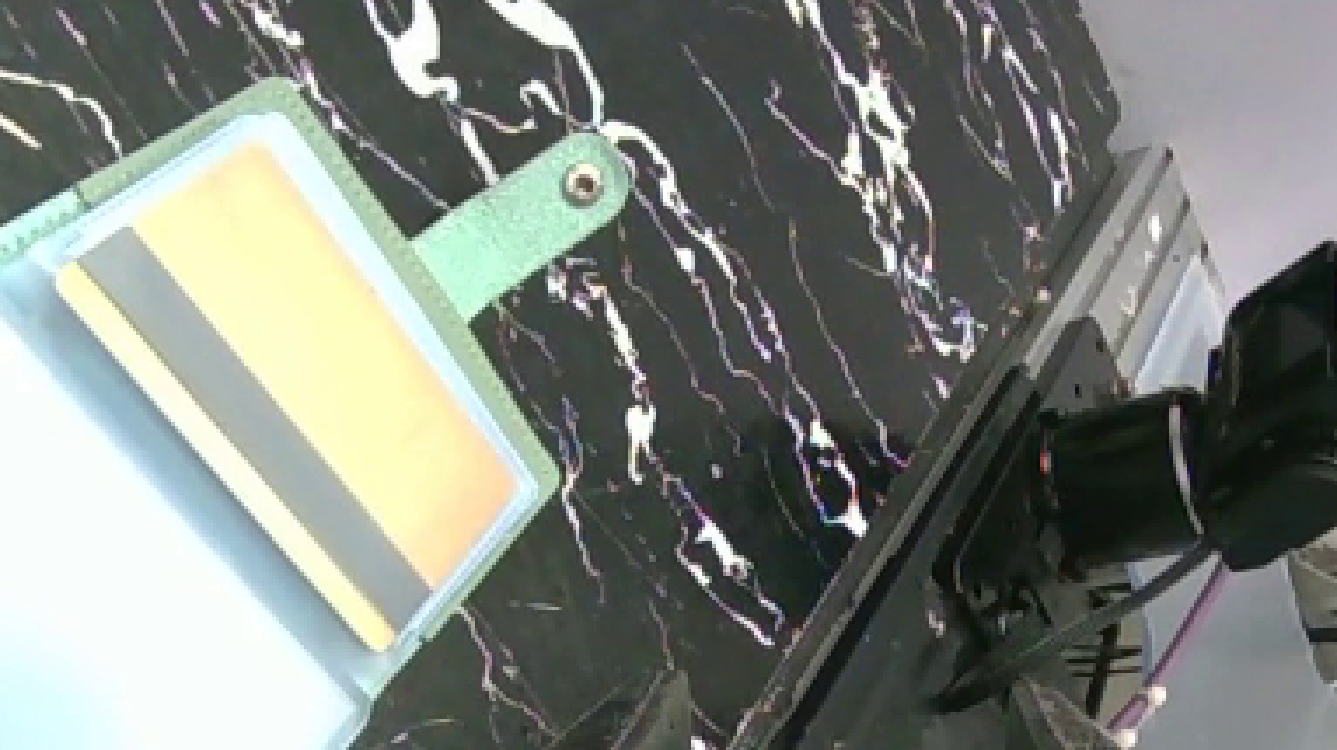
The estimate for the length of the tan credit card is 8.6 centimetres.
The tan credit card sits 24.4 centimetres from the camera.
